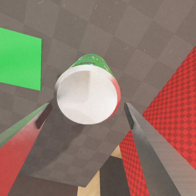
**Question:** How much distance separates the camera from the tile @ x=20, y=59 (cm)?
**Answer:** 19.7 centimetres

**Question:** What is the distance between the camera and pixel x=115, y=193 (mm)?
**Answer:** 1122 millimetres

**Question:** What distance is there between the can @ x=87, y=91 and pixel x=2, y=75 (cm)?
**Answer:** 21.3 centimetres

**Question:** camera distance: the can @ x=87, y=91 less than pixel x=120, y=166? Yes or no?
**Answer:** yes

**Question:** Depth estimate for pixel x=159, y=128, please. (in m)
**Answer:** 0.463 metres

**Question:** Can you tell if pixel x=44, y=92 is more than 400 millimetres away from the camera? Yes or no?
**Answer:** no

